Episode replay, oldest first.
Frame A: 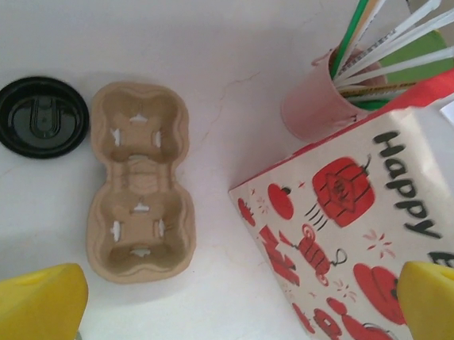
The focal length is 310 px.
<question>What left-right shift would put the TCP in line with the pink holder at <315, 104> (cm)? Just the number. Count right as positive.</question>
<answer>+10</answer>
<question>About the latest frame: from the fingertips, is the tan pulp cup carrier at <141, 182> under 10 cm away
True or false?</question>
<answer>false</answer>
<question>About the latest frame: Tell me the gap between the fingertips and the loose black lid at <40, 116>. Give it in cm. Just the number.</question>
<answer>34</answer>
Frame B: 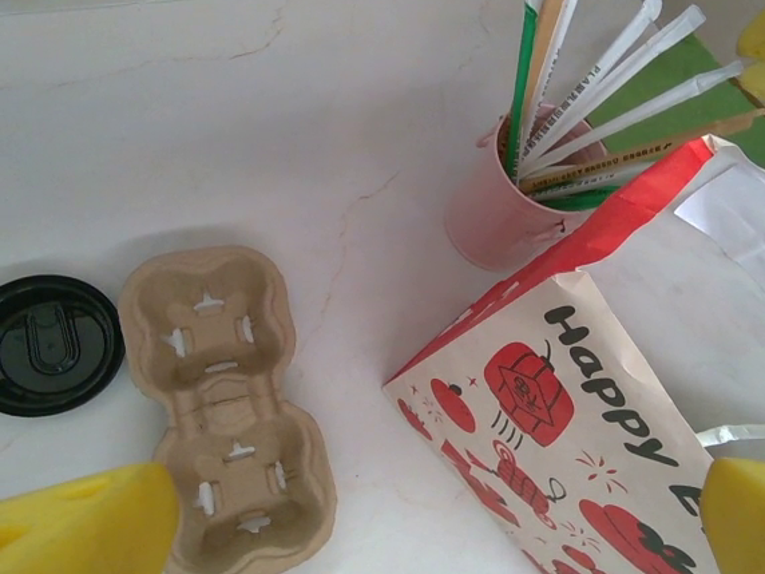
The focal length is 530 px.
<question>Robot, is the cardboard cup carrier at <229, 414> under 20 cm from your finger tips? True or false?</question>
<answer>false</answer>
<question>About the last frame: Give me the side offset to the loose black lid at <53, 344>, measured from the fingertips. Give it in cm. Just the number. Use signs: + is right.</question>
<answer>-25</answer>
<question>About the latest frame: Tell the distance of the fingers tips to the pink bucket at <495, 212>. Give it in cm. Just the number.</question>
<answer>32</answer>
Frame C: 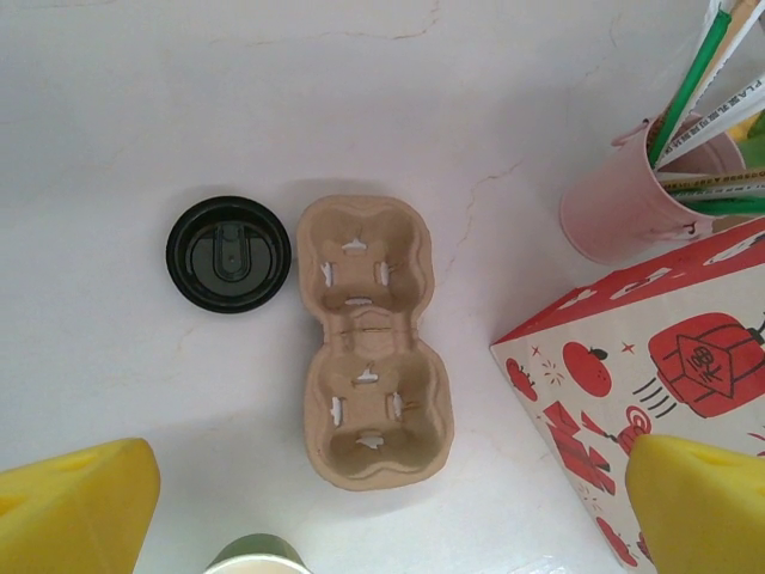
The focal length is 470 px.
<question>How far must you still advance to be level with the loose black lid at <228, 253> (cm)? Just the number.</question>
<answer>27</answer>
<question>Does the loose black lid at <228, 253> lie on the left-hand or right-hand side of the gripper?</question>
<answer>left</answer>
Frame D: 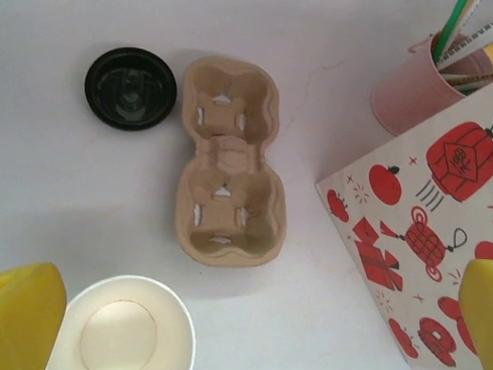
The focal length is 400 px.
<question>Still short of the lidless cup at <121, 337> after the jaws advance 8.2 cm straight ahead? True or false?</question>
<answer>true</answer>
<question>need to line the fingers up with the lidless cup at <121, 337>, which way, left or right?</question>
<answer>left</answer>
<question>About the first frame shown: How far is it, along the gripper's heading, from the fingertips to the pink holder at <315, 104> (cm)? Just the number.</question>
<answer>32</answer>
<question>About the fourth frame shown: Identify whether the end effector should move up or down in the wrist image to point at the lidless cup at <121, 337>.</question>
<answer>down</answer>
